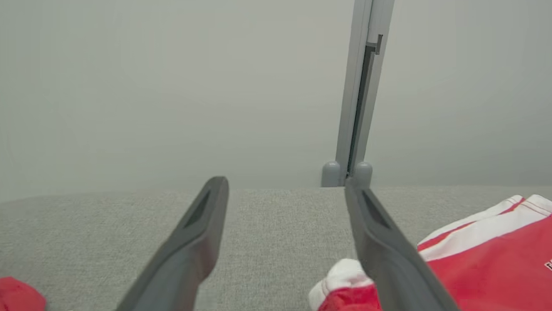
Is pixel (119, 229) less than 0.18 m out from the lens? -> No
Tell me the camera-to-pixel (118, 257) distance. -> About 0.256 m
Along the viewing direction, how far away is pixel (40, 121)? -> About 0.606 m
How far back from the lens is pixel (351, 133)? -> About 0.630 m
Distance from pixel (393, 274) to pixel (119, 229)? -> About 0.288 m
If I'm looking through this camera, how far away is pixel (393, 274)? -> About 0.068 m
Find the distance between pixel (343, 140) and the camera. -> About 0.635 m
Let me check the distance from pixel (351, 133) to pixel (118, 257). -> About 0.489 m
